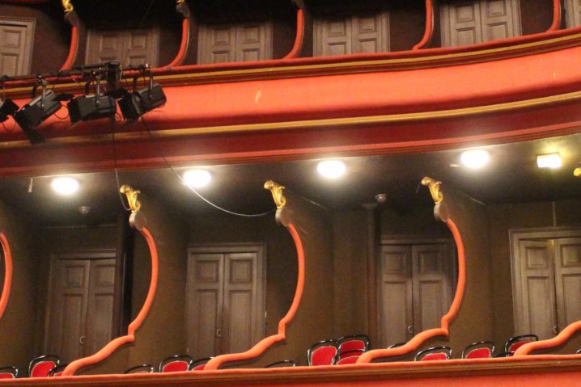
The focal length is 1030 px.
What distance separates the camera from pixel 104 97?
906cm

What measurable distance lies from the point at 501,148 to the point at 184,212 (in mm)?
3649

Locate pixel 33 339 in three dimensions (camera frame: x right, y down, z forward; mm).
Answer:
(-2812, 1605, 11275)

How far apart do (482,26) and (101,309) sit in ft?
17.4

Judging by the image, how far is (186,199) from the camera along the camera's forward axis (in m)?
10.6

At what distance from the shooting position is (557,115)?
874cm

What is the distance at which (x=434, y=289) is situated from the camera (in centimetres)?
1088

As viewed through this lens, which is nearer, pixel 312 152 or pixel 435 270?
pixel 312 152

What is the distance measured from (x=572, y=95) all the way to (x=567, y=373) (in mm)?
2429

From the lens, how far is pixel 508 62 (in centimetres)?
900

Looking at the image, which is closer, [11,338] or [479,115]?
[479,115]

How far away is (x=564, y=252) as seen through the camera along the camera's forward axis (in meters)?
10.7

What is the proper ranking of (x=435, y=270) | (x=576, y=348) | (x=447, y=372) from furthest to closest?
(x=435, y=270), (x=576, y=348), (x=447, y=372)

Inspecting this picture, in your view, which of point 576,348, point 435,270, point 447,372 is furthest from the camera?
point 435,270

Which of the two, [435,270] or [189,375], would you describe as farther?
[435,270]

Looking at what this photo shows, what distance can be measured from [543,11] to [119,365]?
606cm

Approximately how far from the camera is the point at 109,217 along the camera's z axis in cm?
1135

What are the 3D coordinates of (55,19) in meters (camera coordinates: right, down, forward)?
(-2.79, -2.06, 12.50)

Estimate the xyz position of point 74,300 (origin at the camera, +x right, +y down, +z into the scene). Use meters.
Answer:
(-2.38, 1.19, 11.40)

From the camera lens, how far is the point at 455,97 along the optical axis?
8.94 metres

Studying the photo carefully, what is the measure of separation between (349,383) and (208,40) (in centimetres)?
580

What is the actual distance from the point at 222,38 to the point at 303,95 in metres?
3.41

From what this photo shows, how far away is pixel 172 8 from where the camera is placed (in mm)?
12546
